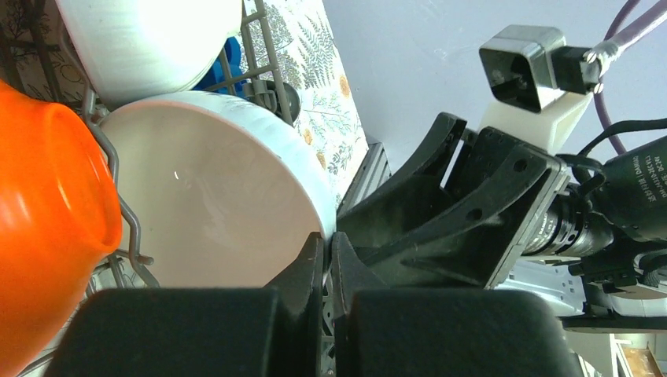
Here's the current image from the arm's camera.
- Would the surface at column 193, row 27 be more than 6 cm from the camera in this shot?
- yes
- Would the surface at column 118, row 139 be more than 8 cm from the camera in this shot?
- yes
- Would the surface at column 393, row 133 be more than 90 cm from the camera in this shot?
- no
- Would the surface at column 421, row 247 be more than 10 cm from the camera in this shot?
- yes
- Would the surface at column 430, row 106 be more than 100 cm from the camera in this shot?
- no
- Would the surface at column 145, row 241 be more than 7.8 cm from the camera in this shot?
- yes
